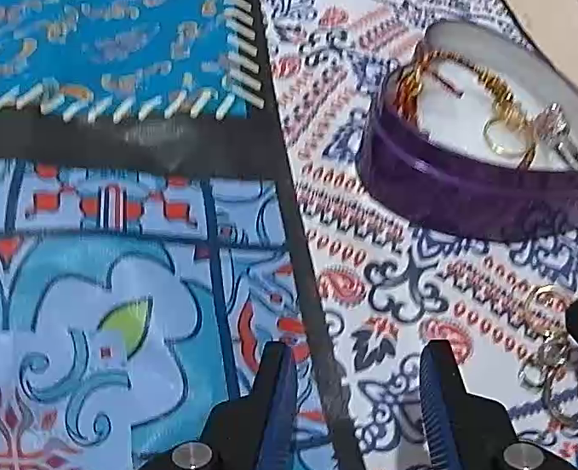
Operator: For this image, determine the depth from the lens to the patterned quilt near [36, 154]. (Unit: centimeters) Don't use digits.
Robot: seventeen centimetres
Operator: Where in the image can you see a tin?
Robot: [470, 197]
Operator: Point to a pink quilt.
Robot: pink quilt not found
